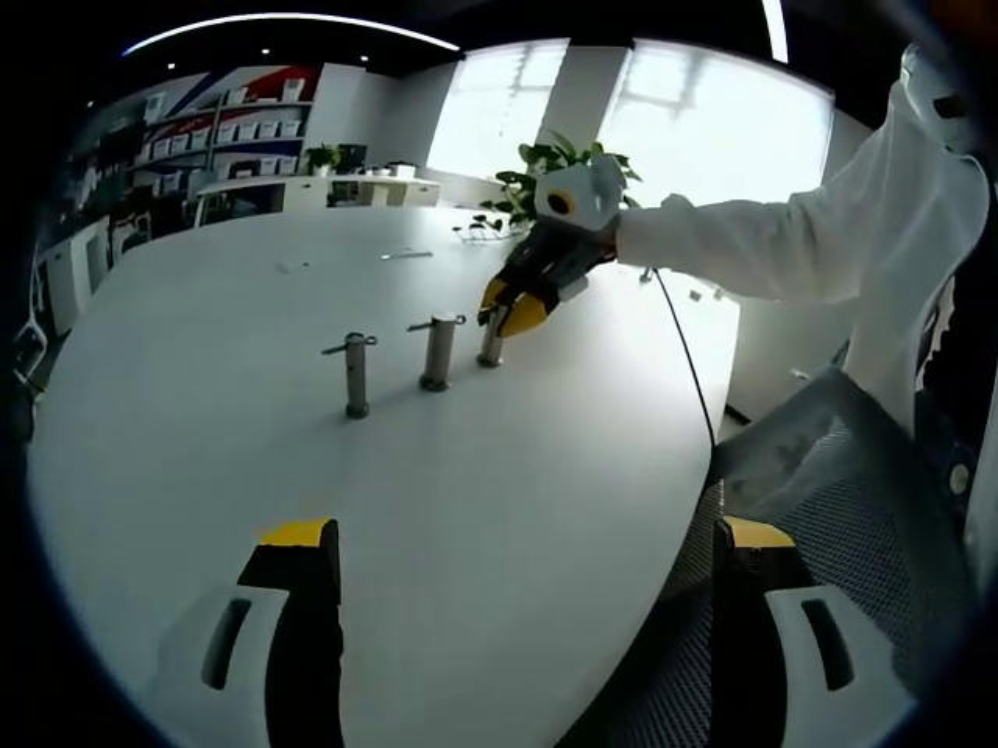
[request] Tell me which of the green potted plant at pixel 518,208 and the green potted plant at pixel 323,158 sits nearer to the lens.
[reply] green potted plant at pixel 518,208
